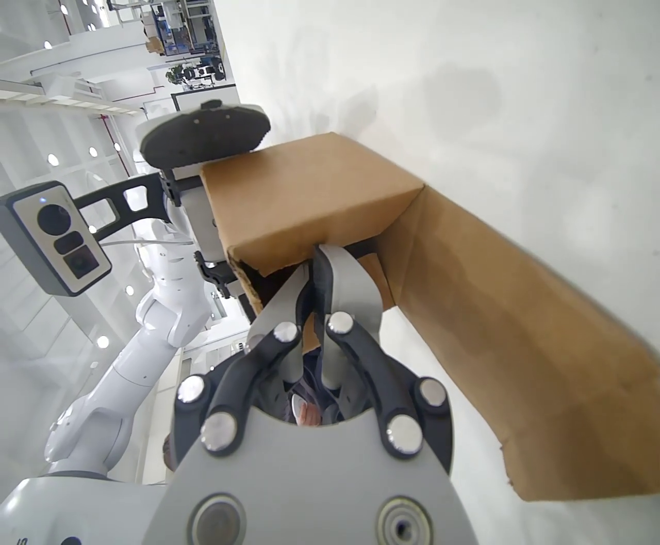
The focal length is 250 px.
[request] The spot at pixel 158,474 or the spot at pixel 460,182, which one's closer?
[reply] the spot at pixel 460,182
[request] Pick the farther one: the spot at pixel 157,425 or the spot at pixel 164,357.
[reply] the spot at pixel 157,425
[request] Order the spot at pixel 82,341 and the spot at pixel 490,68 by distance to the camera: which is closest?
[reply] the spot at pixel 490,68
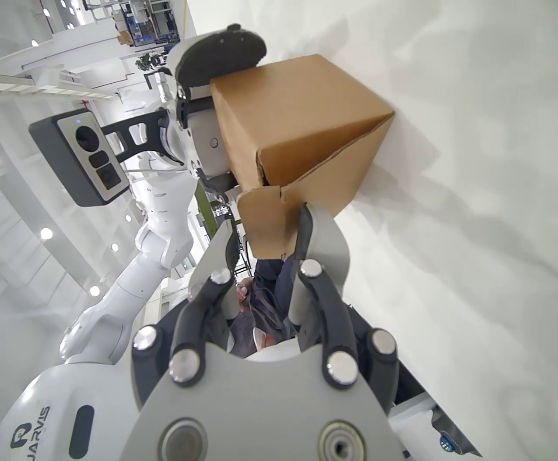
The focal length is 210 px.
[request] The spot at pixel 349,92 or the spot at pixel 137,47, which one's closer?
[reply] the spot at pixel 349,92
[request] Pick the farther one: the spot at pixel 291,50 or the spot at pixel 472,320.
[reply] the spot at pixel 291,50
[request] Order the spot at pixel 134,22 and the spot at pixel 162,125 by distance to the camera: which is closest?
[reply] the spot at pixel 162,125
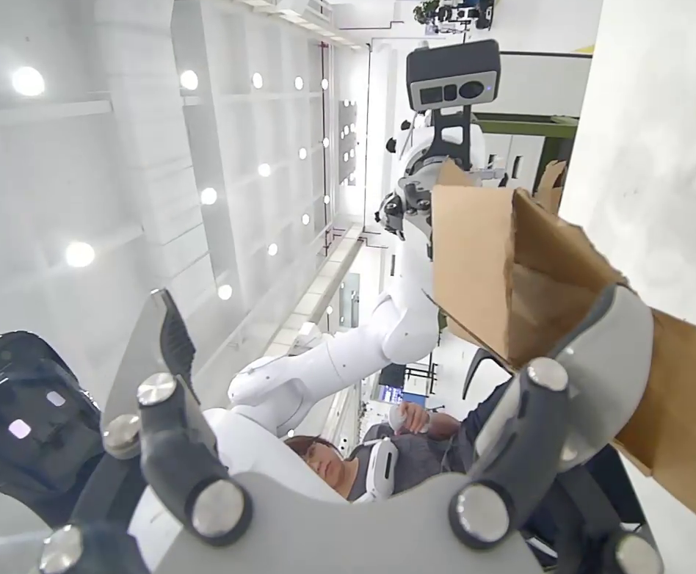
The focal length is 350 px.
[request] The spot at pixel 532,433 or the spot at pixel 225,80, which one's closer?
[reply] the spot at pixel 532,433
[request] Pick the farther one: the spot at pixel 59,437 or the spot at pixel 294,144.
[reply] the spot at pixel 294,144
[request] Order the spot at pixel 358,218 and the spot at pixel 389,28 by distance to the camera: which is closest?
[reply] the spot at pixel 389,28
